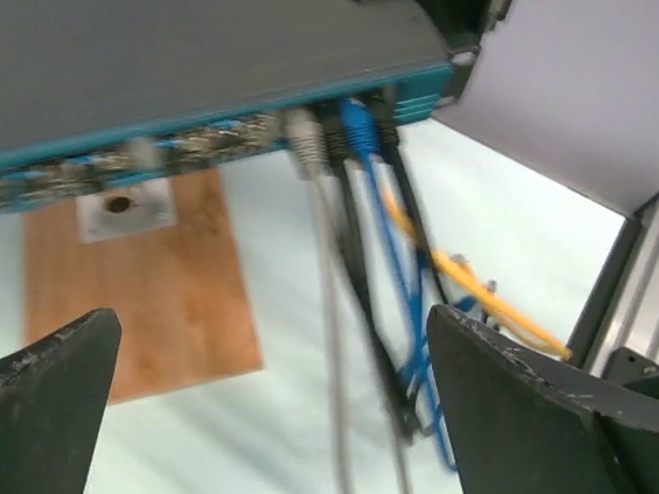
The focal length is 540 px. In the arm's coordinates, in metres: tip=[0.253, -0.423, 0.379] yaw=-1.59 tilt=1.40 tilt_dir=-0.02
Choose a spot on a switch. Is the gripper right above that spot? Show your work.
Switch: at (110, 19)
Spot straight below the gripper: (272, 484)
Gap right in the picture ≈ -0.087 m
Gap up in the picture ≈ 0.190 m
Picture right, in the arm's axes = (cos(yaw), sin(yaw)) = (cos(-1.59), sin(-1.59)) = (-0.019, -1.000)
Picture up, in the arm's axes = (-sin(yaw), cos(yaw)) = (1.000, -0.019)
Move = gap right × picture right + gap up × picture up = -0.087 × (-0.019, -1.000) + 0.190 × (1.000, -0.019) = (0.192, 0.083) m
New position = tip + move = (0.253, -0.423) + (0.192, 0.083) = (0.445, -0.340) m
Distance to move = √(0.192² + 0.083²) = 0.209 m
Lined up (within 0.02 m)? 0.209 ≥ 0.02, so no
